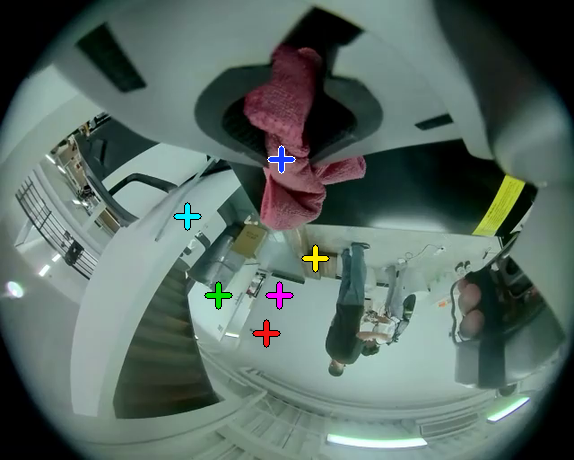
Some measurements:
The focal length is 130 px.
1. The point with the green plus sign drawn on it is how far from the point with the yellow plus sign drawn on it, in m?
2.70 meters.
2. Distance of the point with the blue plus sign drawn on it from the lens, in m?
0.09 meters.
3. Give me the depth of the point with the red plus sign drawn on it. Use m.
2.54 meters.
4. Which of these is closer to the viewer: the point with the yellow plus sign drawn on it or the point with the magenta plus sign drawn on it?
The point with the yellow plus sign drawn on it.
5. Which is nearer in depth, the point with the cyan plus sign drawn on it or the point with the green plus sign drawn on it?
The point with the cyan plus sign drawn on it.
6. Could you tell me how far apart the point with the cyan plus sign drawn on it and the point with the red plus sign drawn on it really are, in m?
2.89 meters.
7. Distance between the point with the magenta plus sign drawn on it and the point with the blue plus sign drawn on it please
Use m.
3.38 meters.
